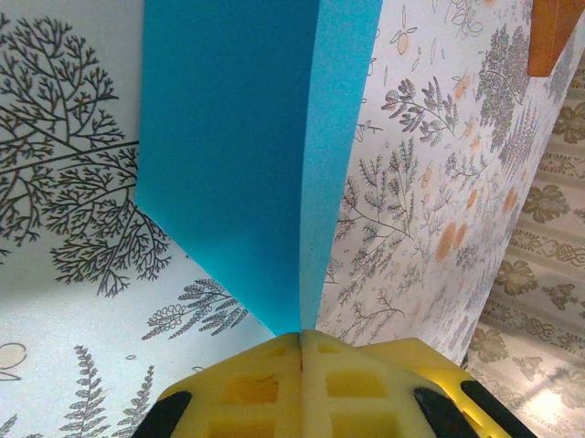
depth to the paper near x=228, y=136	7.9 centimeters
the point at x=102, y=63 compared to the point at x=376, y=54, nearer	The point at x=102, y=63
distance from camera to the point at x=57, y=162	8.1 centimeters
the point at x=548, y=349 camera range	60.4 centimeters
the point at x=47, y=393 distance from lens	9.7 centimeters
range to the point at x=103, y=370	10.7 centimeters
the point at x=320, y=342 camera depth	8.5 centimeters
